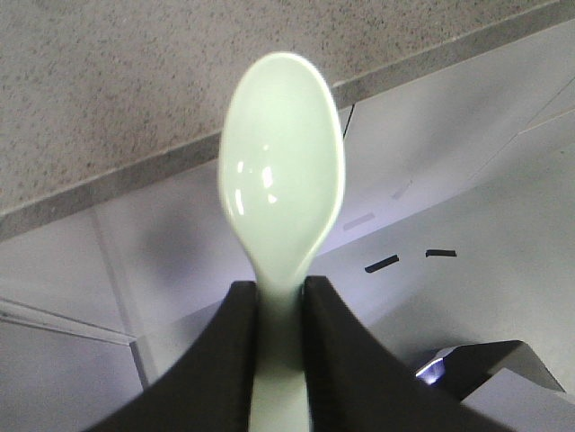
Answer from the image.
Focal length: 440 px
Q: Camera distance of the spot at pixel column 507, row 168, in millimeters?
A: 1188
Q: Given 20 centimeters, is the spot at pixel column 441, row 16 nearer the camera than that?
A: No
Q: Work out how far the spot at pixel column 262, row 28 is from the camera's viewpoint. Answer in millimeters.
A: 372
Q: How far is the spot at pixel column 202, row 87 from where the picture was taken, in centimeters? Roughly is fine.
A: 35
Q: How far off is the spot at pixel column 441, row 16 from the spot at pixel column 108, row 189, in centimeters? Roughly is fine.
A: 31
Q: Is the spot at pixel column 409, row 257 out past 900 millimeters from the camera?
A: Yes
